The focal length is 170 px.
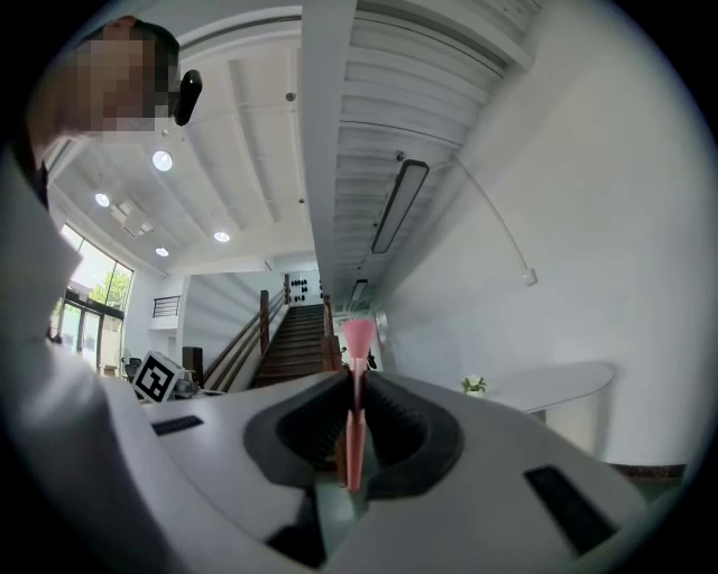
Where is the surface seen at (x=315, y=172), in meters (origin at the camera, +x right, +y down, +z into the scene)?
(-0.339, -0.879, 1.092)

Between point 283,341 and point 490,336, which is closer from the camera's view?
point 490,336

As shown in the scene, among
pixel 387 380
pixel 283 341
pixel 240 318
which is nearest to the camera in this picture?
pixel 387 380

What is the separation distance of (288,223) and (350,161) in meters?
5.670

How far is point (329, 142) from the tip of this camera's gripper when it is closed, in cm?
131.2

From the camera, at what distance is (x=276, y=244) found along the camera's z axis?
5.838m

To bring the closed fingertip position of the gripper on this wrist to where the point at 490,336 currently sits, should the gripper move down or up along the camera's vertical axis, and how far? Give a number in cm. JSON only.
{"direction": "down", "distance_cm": 35.2}

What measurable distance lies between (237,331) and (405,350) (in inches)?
114.15

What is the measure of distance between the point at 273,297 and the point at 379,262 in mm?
3198

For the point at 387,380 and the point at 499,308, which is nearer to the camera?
the point at 387,380

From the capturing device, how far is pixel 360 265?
317.7 cm

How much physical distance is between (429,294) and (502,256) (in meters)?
1.127

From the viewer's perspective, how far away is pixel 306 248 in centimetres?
614.1

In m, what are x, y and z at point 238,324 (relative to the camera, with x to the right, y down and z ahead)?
(-1.978, 0.567, 2.345)

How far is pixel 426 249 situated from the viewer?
2066 mm

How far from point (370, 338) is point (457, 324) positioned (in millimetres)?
1856

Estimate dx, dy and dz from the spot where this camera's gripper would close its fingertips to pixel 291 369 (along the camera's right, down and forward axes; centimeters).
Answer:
(-117.9, 130.4, 247.8)

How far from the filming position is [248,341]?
2416mm

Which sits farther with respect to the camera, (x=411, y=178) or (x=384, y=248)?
(x=384, y=248)

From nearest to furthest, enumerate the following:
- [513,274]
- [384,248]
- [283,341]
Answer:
[513,274] < [384,248] < [283,341]

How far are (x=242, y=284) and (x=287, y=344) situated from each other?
153.6cm

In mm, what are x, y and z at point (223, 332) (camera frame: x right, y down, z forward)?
(-1879, 589, 1901)

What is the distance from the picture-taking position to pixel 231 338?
2074 millimetres

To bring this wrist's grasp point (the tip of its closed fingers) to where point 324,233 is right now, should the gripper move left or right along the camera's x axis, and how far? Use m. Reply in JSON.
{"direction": "left", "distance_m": 0.403}

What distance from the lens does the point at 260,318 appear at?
3283mm

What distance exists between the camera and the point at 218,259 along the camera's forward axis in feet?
16.749

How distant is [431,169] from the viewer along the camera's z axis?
1378 millimetres
